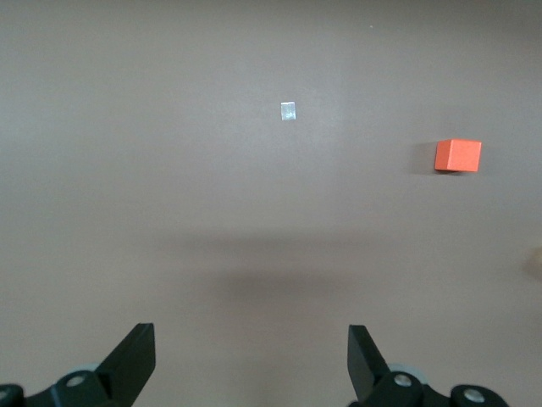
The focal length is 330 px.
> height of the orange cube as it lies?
roughly 0.045 m
